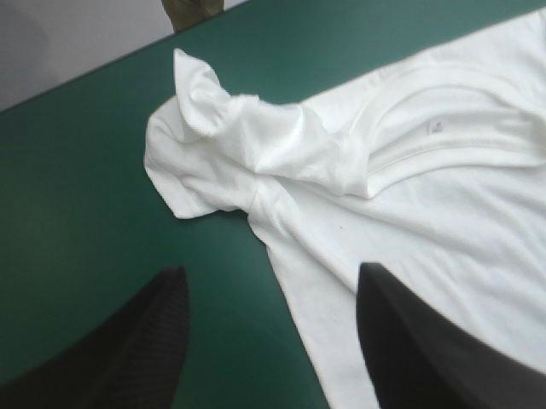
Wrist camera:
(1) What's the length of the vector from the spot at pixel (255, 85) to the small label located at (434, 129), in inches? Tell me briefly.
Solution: About 6.5 inches.
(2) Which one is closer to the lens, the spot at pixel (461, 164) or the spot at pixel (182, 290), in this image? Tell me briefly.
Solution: The spot at pixel (182, 290).
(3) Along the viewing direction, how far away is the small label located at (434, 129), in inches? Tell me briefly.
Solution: It's 14.5 inches away.
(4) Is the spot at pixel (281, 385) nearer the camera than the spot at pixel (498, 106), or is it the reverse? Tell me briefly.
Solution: the spot at pixel (281, 385)
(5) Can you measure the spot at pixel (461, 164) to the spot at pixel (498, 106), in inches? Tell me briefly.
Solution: It comes to 2.5 inches.
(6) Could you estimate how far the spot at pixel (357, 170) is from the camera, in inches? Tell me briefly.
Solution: I'd estimate 14.1 inches.
